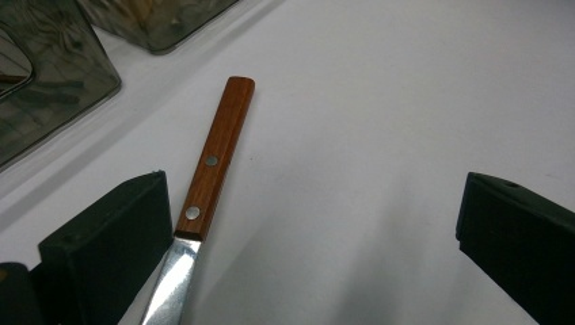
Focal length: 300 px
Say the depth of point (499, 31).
22.0 centimetres from the camera.
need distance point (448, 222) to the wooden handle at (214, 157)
Roughly 11.3 centimetres in a straight line.
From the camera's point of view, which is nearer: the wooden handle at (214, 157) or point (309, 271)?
Point (309, 271) sits closer.
